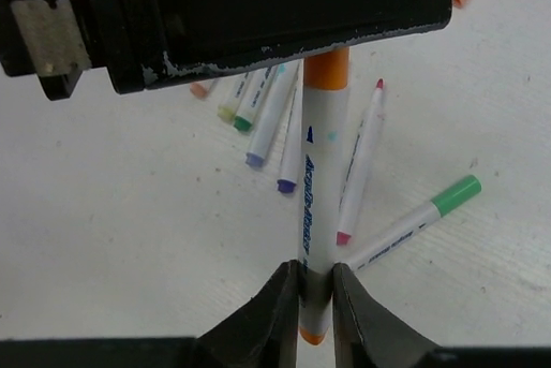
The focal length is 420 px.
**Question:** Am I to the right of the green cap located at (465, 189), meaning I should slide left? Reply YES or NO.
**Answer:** NO

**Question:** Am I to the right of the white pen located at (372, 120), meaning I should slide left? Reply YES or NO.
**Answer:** NO

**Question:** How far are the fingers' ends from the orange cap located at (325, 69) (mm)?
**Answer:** I estimate 67 millimeters.

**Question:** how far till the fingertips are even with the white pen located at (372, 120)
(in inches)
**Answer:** 5.4 inches.

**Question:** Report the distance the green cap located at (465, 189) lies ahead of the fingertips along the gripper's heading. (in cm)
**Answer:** That'd be 9.0 centimeters.

